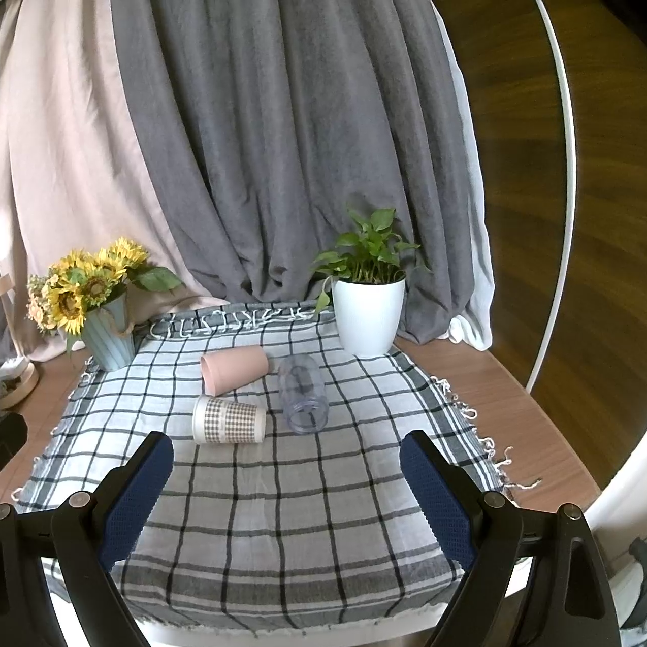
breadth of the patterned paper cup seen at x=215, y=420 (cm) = 6
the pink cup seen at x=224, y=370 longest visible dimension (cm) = 12
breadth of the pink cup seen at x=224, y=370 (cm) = 7
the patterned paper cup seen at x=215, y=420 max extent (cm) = 10
